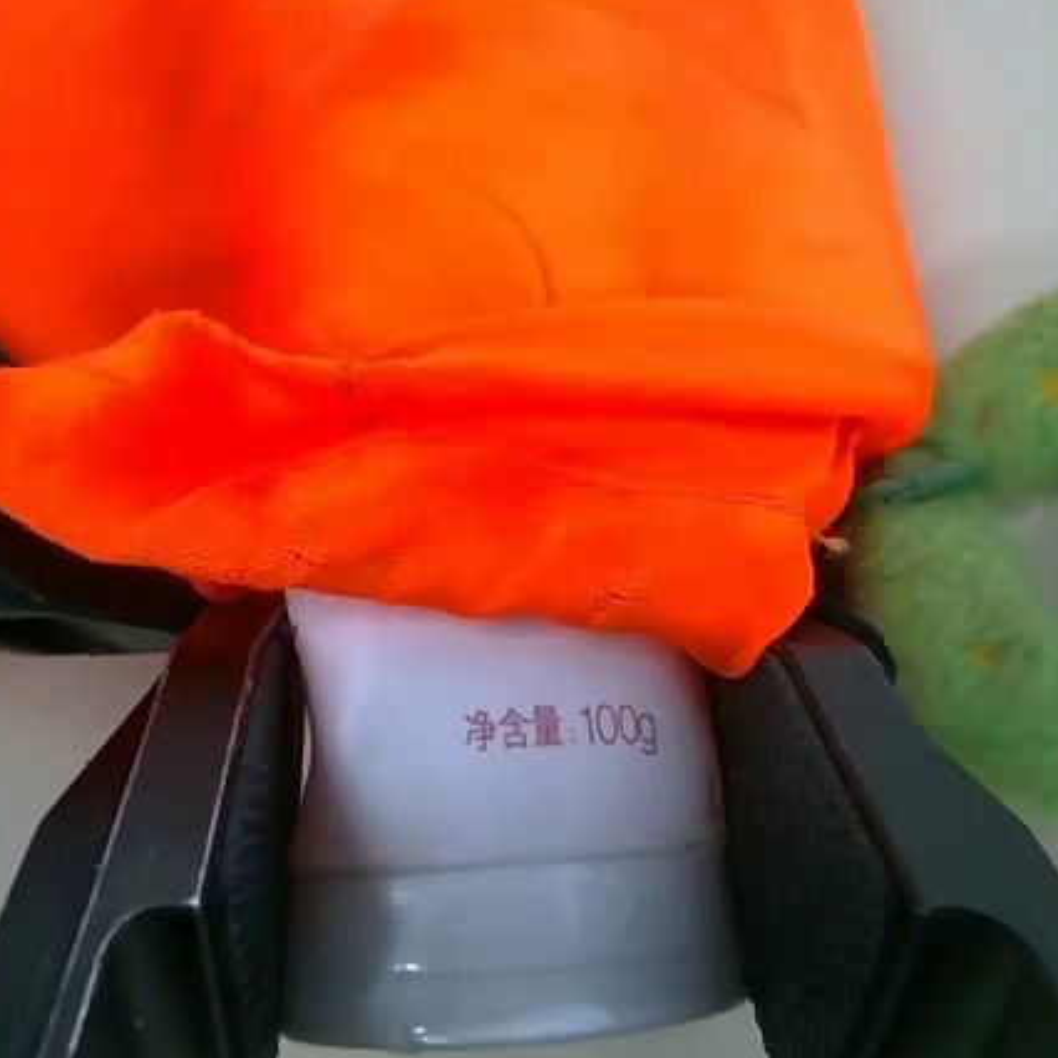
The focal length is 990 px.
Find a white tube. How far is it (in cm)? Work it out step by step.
Position in the image: (507, 838)
Opposite edges: (300, 821), (722, 824)
Size in the image = √((722 - 300)² + (824 - 821)²) = 422 px
Real size ≈ 3.3 cm
Distance = focal length × real size / size in the image = 990 × 3.3 / 422 = 7.7 cm
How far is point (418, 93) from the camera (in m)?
0.092
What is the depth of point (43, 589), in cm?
7.6
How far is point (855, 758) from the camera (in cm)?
6.4
